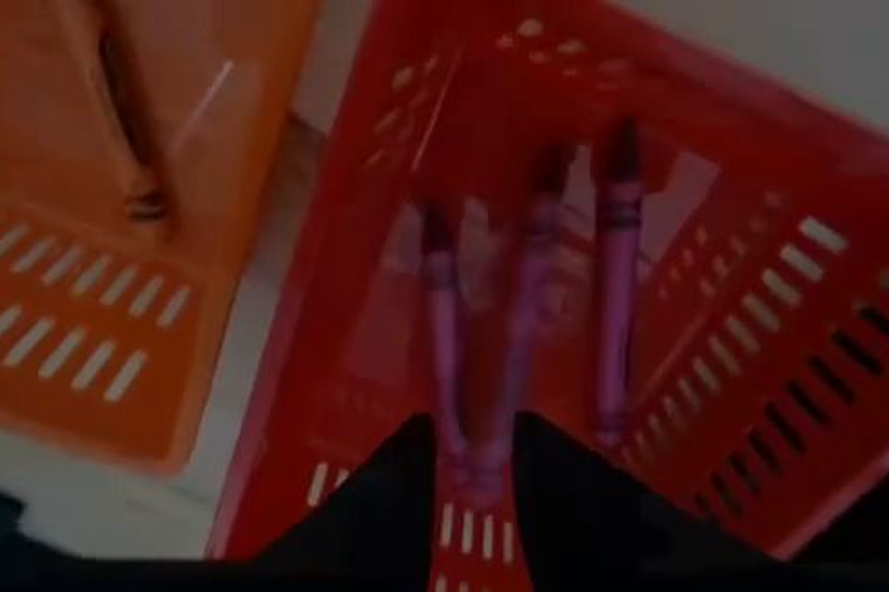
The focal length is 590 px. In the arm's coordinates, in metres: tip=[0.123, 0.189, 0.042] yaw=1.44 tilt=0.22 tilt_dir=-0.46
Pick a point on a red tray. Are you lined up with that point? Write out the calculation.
Red tray: pixel (779, 327)
Spot straight below the gripper: (476, 286)
Gap right in the image ≈ 0.072 m
Gap up in the image ≈ -0.001 m
Image right, in the arm's axes = (cos(yaw), sin(yaw)) = (cos(1.44), sin(1.44)) = (0.130, 0.991)
Image up, in the arm's axes = (-sin(yaw), cos(yaw)) = (-0.991, 0.130)
Move = gap right × image right + gap up × image up = 0.072 × (0.130, 0.991) + (-0.001) × (-0.991, 0.130) = (0.010, 0.071) m
Goal = tip + move = (0.123, 0.189) + (0.010, 0.071) = (0.133, 0.260) m
Distance to move = √(0.010² + 0.071²) = 0.072 m
Lined up (within 0.02 m)? 0.072 ≥ 0.02, so no
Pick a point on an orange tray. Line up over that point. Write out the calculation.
Orange tray: pixel (17, 273)
Spot straight below the gripper: (476, 286)
Gap right in the image ≈ -0.111 m
Gap up in the image ≈ 0.010 m
Image right, in the arm's axes = (cos(yaw), sin(yaw)) = (cos(1.44), sin(1.44)) = (0.130, 0.991)
Image up, in the arm's axes = (-sin(yaw), cos(yaw)) = (-0.991, 0.130)
Move = gap right × image right + gap up × image up = -0.111 × (0.130, 0.991) + 0.010 × (-0.991, 0.130) = (-0.024, -0.109) m
Goal = tip + move = (0.123, 0.189) + (-0.024, -0.109) = (0.099, 0.080) m
Distance to move = √((-0.024)² + (-0.109)²) = 0.112 m
Lined up to begin with (within 0.02 m)? 0.112 ≥ 0.02, so no
